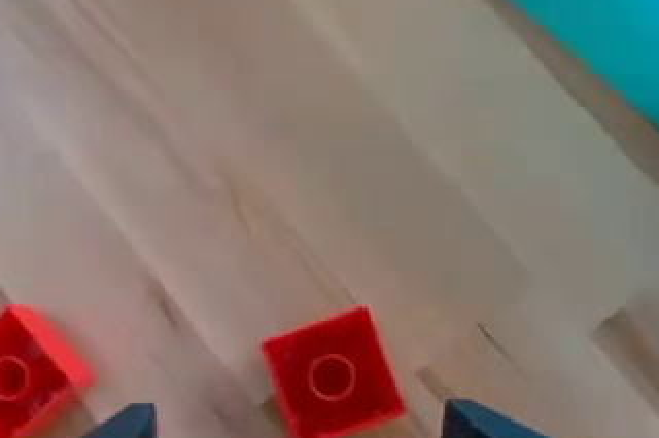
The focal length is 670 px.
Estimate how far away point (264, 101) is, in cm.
21.7
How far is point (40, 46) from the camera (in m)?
0.229
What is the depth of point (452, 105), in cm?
20.9
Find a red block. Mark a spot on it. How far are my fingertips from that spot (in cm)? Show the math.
Where the fingertips would meet: pixel (308, 428), depth ≈ 10.9 cm
Red block: pixel (338, 393), depth ≈ 18.8 cm
Ahead = object depth - fingertip depth = 18.8 - 10.9 = 7.9 cm
Right of the fingertips ≈ 1.6 cm
Down from the fingertips ≈ 0.4 cm
Straight-line distance = sqrt(ahead^2 + right^2 + down^2) = sqrt(7.9^2 + 1.6^2 + 0.4^2) = 8.1 cm
